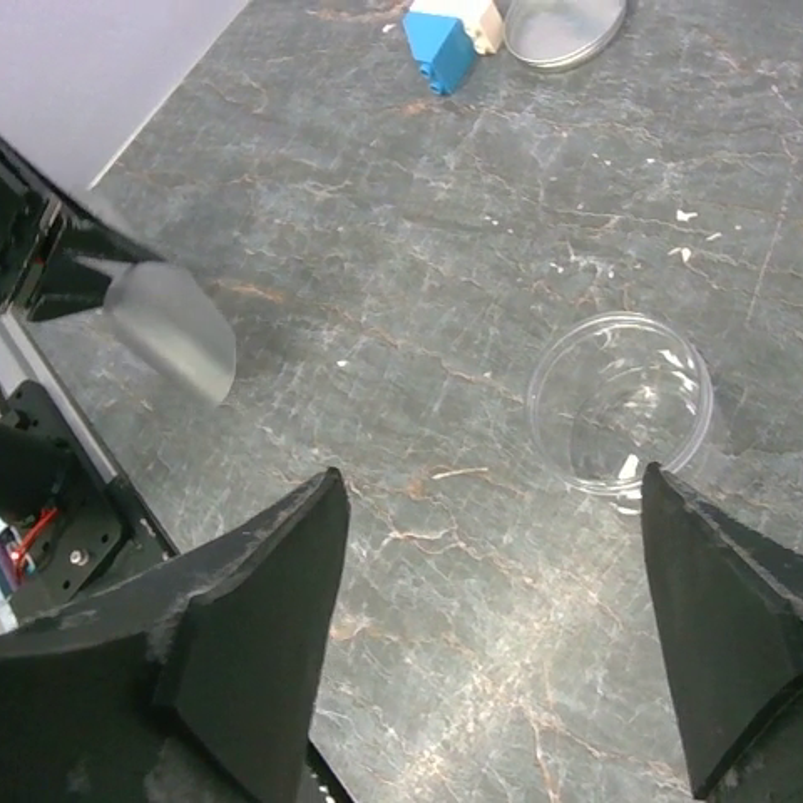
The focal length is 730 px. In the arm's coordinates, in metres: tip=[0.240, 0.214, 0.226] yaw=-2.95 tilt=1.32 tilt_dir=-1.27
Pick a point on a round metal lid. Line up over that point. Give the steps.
Round metal lid: at (559, 46)
Spot straight below the gripper: (675, 613)
Gap right in the picture ≈ -0.040 m
Gap up in the picture ≈ 0.366 m
Picture right, in the arm's axes = (cos(yaw), sin(yaw)) = (cos(-2.95), sin(-2.95)) = (-0.982, -0.190)
Picture up, in the arm's axes = (-sin(yaw), cos(yaw)) = (0.190, -0.982)
Move = gap right × picture right + gap up × picture up = -0.040 × (-0.982, -0.190) + 0.366 × (0.190, -0.982) = (0.109, -0.352) m
Target = tip + move = (0.240, 0.214) + (0.109, -0.352) = (0.349, -0.138) m
Length of the move = √(0.109² + (-0.352)²) = 0.368 m
Already lined up (within 0.02 m)? 0.368 ≥ 0.02, so no
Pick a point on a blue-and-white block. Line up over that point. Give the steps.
Blue-and-white block: at (442, 46)
Spot straight below the gripper: (675, 613)
Gap right in the picture ≈ -0.114 m
Gap up in the picture ≈ 0.372 m
Picture right, in the arm's axes = (cos(yaw), sin(yaw)) = (cos(-2.95), sin(-2.95)) = (-0.982, -0.190)
Picture up, in the arm's axes = (-sin(yaw), cos(yaw)) = (0.190, -0.982)
Move = gap right × picture right + gap up × picture up = -0.114 × (-0.982, -0.190) + 0.372 × (0.190, -0.982) = (0.183, -0.344) m
Target = tip + move = (0.240, 0.214) + (0.183, -0.344) = (0.423, -0.130) m
Length of the move = √(0.183² + (-0.344)²) = 0.390 m
Already lined up (within 0.02 m)? 0.390 ≥ 0.02, so no
